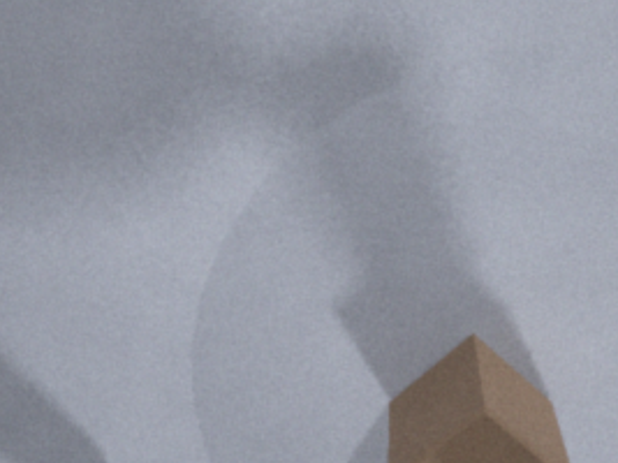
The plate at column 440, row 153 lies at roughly 125 millimetres from the camera.
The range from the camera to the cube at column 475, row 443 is 122 millimetres.
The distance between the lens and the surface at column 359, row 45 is 116 millimetres.
